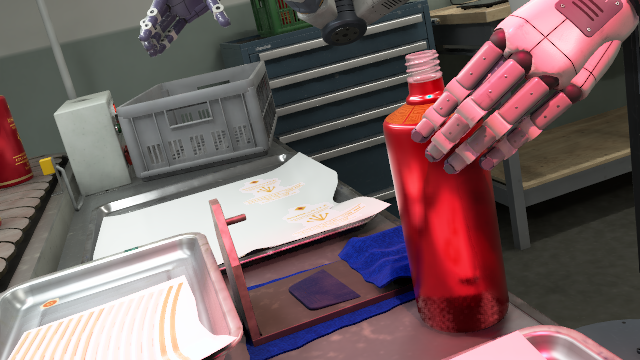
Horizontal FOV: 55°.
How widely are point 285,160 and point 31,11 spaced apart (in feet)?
4.804

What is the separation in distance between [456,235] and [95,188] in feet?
3.377

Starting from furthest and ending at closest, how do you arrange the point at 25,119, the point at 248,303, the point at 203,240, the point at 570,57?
the point at 25,119
the point at 203,240
the point at 248,303
the point at 570,57

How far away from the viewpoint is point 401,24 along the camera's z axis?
2.084 m

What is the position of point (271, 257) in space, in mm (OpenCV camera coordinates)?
(-62, 98, 779)

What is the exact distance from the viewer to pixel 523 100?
42.0cm

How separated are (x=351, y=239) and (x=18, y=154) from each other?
3.059 ft

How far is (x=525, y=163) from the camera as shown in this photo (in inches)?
98.12

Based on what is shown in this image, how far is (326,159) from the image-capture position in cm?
214.4

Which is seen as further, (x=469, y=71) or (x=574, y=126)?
(x=574, y=126)

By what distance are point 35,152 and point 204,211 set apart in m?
1.534

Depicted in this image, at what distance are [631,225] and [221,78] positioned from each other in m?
1.643

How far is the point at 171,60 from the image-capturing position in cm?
236.2

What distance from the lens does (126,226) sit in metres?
1.048

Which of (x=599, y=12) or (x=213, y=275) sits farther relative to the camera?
(x=213, y=275)

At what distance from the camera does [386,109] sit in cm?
213.4

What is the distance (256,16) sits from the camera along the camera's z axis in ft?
7.552

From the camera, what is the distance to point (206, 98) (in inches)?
50.80

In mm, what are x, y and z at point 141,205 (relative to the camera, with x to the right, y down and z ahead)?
(-337, 48, 1160)

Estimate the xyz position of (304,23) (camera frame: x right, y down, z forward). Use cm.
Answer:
(-5.3, -53.4, 209.5)

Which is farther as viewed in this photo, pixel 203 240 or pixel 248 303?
pixel 203 240

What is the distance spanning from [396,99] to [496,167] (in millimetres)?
619

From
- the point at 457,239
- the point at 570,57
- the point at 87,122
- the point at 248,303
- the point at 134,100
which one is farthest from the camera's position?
the point at 134,100
